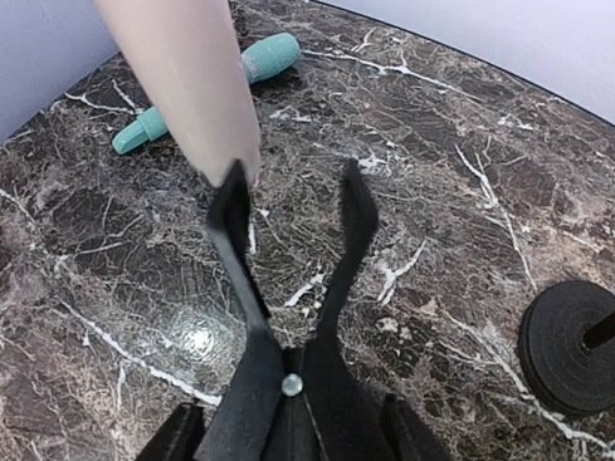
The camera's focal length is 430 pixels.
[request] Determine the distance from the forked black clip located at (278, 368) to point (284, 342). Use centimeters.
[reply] 24
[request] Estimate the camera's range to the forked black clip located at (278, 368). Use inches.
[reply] 3
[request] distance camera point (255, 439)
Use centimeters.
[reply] 7
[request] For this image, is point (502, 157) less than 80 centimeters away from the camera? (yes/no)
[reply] Yes.
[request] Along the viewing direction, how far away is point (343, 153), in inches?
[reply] 16
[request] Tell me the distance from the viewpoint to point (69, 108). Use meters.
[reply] 0.47
